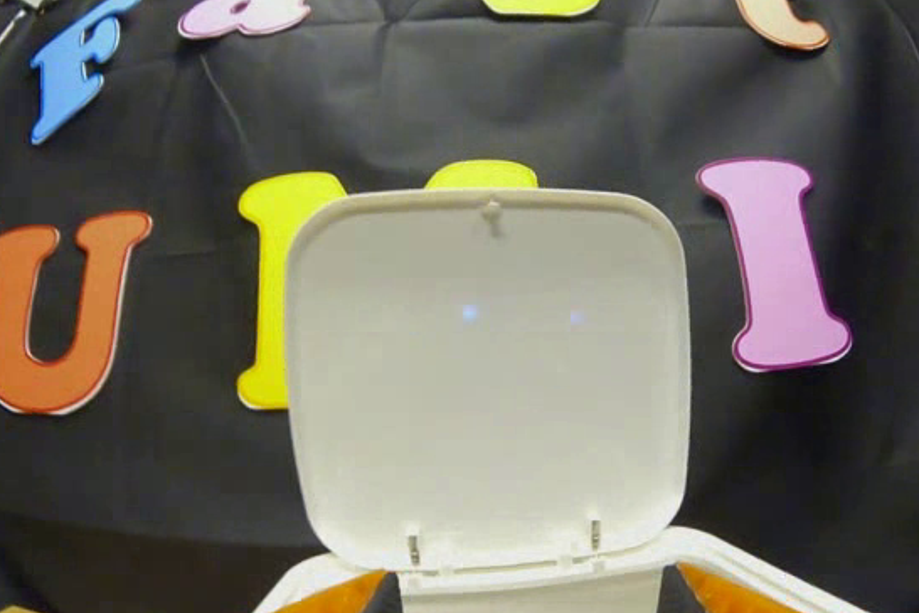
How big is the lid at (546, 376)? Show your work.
True size: about 18.7 cm
Endpoints: (287, 384), (690, 372)
Size in the image = sqrt((690 - 287)^2 + (384 - 372)^2) = 403 px
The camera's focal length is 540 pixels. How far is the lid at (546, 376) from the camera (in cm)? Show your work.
Distance = focal length * true size / size in the image = 540 * 18.7 / 403 = 25.1 cm
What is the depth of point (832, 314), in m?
0.58
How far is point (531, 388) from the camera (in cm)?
23.9
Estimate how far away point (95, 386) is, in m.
0.44
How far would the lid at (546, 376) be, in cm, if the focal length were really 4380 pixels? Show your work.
Distance = focal length * true size / size in the image = 4380 * 18.7 / 403 = 203.2 cm
